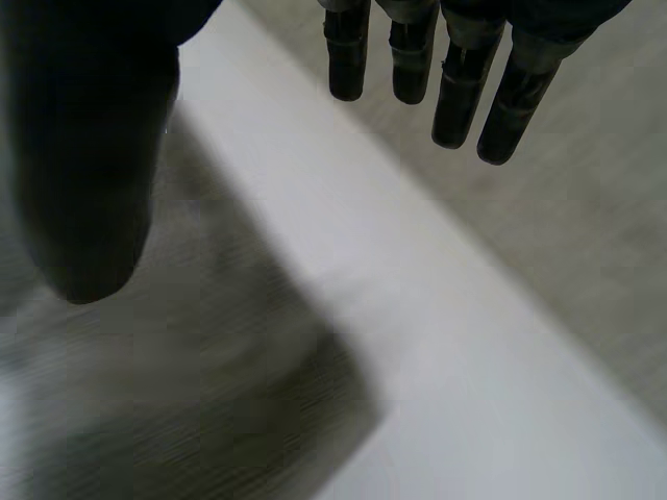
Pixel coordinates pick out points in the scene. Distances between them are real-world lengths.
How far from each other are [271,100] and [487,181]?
0.336 m

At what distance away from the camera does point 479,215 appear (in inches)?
24.29

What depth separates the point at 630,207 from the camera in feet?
1.658

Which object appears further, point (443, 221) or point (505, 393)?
point (443, 221)

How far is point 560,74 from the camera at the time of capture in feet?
1.713

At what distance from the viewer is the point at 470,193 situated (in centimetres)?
61.9

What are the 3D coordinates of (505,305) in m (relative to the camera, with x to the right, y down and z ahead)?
(0.236, 0.079, 0.548)

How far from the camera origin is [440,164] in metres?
0.639

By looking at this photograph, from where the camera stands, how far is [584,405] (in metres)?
0.483

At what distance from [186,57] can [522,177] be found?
49.0 cm

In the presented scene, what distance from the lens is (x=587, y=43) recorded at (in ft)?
1.639

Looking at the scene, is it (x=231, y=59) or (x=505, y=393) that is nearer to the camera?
(x=505, y=393)

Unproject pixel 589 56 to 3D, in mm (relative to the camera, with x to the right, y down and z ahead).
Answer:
(320, -234, 502)

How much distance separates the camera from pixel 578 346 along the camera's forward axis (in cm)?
56.8

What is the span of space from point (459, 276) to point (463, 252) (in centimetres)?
6.2

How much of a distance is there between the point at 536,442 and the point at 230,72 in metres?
0.592

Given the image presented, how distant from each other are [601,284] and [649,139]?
18.8cm

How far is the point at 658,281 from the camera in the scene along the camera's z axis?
502mm

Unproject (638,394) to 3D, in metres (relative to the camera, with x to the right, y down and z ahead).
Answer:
(0.407, 0.195, 0.536)

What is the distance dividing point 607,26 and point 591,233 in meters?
0.252
